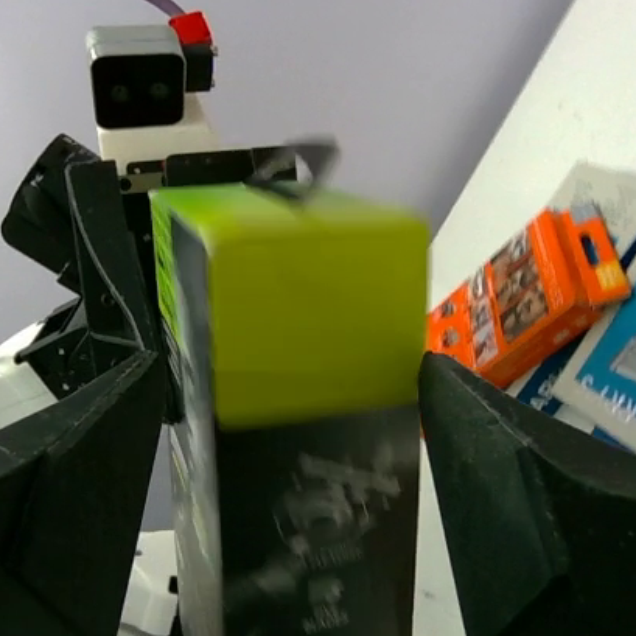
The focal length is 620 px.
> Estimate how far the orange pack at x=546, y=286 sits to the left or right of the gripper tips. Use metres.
Right by 0.168 m.
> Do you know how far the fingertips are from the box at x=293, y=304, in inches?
0.8 in.
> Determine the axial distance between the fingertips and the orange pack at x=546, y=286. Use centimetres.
17.0 cm.
